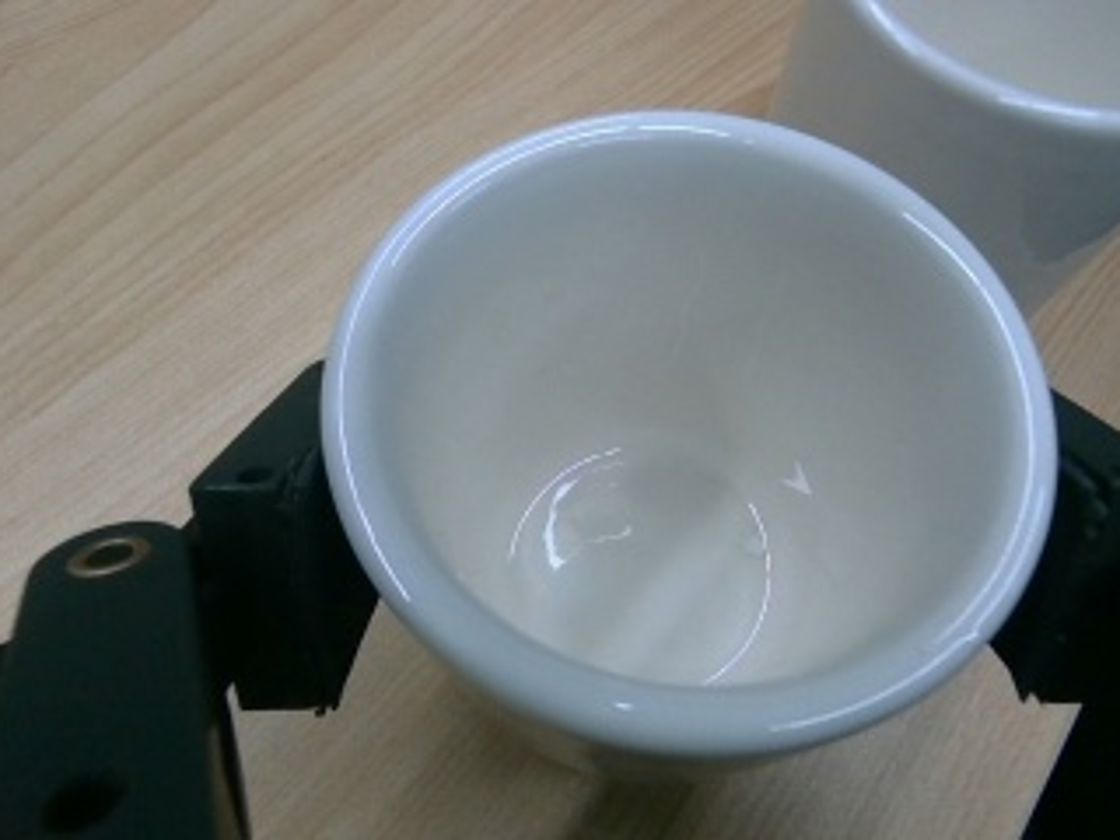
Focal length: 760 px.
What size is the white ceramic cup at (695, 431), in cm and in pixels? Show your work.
True span ≈ 7.3 cm
Endpoints: (354, 546), (1018, 324)
Span in the image = √((1018 - 354)² + (546 - 324)²) = 700 px
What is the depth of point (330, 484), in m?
0.074
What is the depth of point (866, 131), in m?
0.108
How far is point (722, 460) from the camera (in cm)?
12.6
